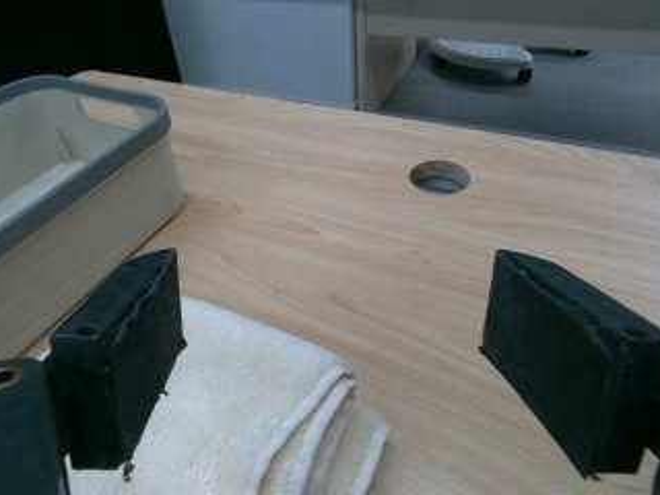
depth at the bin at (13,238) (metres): 0.234
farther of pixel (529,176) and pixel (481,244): pixel (529,176)
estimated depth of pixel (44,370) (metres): 0.061
